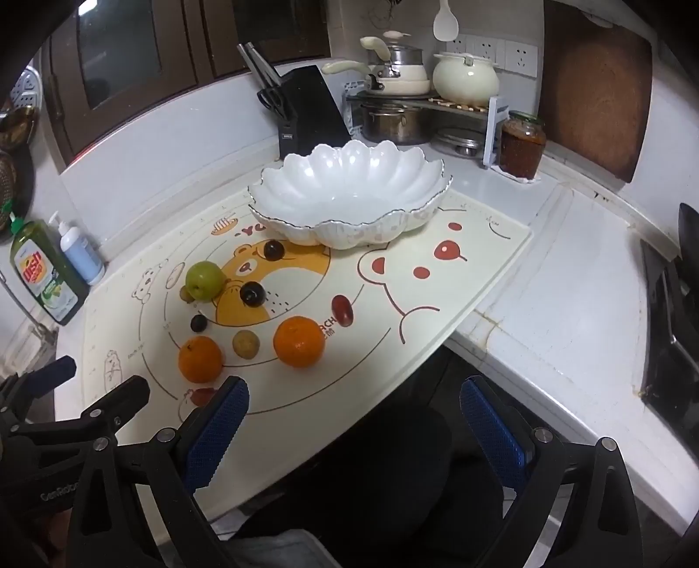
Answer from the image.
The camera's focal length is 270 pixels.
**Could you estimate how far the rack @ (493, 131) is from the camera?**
0.411 metres

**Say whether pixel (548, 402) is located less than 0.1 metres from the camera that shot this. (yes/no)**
No

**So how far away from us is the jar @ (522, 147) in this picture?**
0.406 metres

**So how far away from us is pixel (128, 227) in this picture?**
0.426 metres

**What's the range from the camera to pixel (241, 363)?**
0.248 metres

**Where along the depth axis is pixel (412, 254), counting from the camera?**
0.327 metres

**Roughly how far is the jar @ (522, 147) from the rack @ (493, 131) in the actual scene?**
0.071 metres

